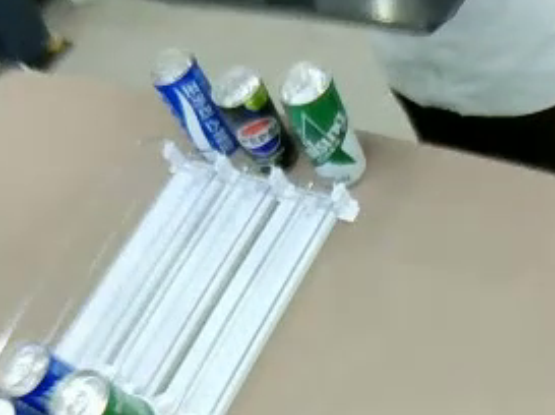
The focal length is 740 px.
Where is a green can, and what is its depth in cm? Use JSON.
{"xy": [314, 108], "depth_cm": 64.0}
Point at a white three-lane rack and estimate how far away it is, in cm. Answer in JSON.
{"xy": [175, 326], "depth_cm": 71.5}
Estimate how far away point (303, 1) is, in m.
0.64
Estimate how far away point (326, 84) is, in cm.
64.3
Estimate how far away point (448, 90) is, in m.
0.93
